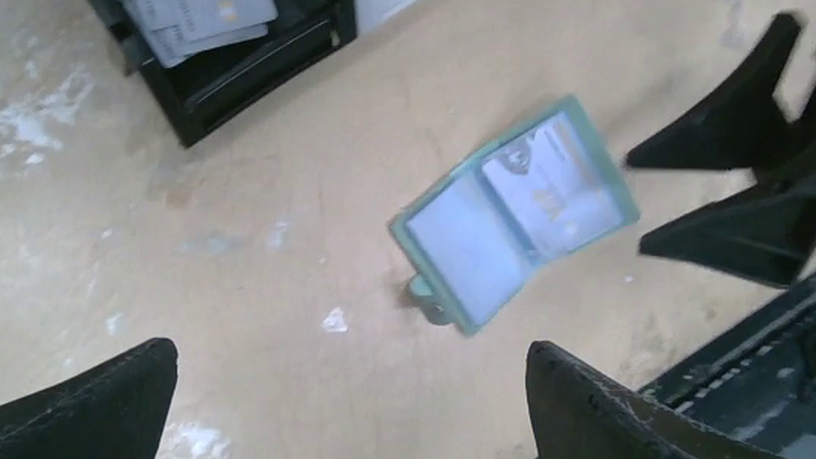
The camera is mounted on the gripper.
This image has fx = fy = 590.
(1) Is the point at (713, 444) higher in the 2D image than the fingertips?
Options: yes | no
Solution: no
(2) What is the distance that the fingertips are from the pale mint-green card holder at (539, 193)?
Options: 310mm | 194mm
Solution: 310mm
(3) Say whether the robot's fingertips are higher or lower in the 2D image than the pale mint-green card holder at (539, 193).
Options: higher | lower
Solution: lower
